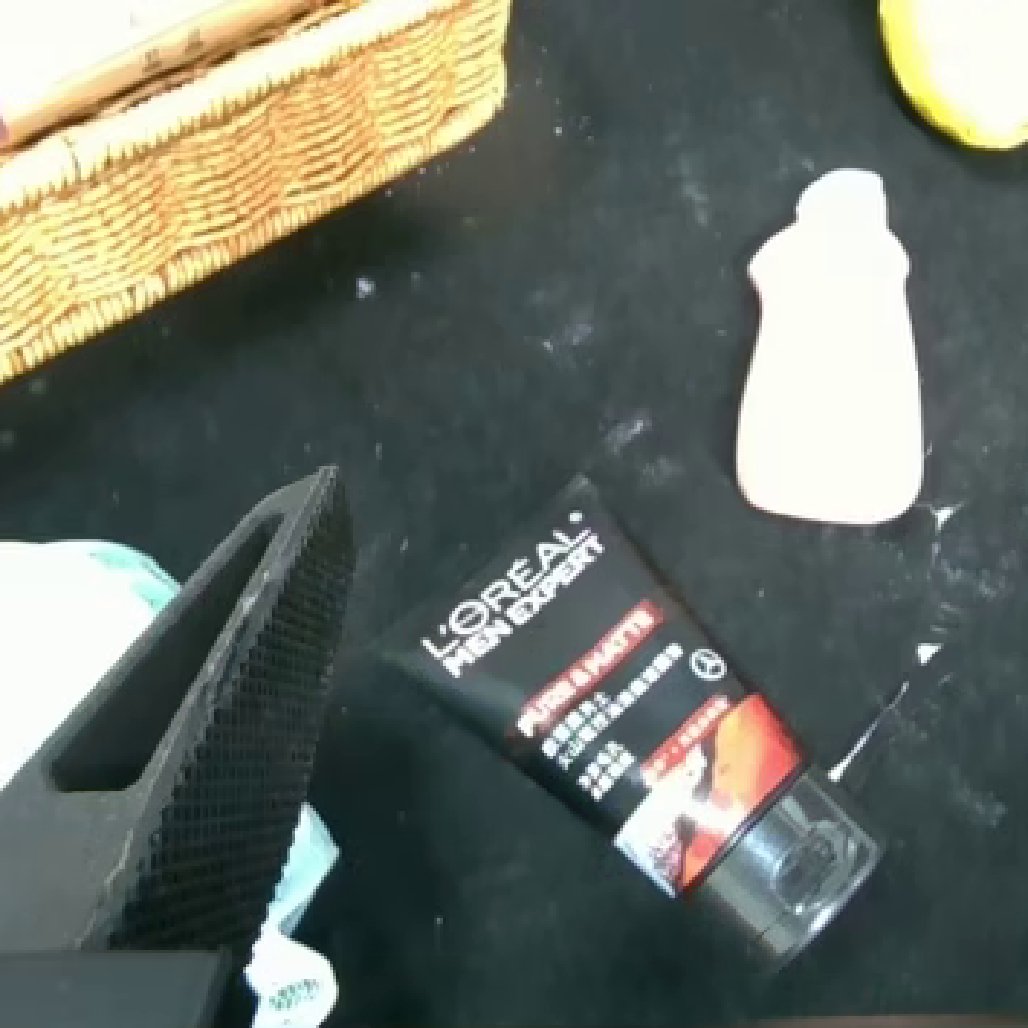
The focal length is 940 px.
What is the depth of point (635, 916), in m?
0.24
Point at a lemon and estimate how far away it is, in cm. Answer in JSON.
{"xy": [983, 53], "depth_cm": 31.1}
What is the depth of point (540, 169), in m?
0.30
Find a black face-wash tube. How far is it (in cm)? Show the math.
Position in the image: (560, 652)
Opposite edges: (488, 568), (800, 945)
Apparent size = sqrt((800 - 488)^2 + (945 - 568)^2) = 489 px
Physical size: about 12.1 cm
Distance = focal length * physical size / apparent size = 940 * 12.1 / 489 = 23.3 cm
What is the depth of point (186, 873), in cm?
7.5
